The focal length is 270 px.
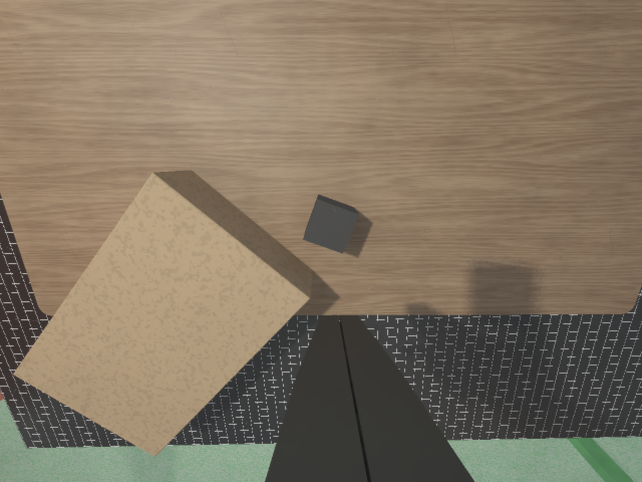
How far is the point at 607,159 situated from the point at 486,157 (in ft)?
0.339

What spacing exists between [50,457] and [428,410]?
1.887 m

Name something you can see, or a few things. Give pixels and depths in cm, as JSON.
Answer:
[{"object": "box", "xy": [167, 312], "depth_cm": 21.2}, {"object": "block", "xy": [330, 224], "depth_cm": 21.5}]

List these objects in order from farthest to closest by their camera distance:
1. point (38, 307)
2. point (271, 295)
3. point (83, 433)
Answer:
1. point (83, 433)
2. point (38, 307)
3. point (271, 295)

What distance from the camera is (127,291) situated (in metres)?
0.207

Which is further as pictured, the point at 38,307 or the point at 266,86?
the point at 38,307

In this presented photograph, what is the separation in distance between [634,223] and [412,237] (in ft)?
0.658

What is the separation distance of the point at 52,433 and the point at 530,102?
60.7cm

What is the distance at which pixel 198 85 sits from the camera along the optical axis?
21.9cm

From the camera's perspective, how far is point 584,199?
0.242 m

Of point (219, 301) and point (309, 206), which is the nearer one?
point (219, 301)

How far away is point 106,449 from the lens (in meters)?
1.262

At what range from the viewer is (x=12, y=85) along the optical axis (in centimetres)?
22.0

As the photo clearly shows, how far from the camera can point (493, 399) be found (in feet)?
1.004

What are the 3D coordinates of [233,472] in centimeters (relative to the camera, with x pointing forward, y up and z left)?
(129.8, -110.3, 41.9)

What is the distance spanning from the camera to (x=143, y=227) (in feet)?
0.633

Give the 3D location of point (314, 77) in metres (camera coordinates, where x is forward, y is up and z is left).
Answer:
(0.217, 0.130, 0.005)

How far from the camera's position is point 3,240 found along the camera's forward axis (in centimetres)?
25.8
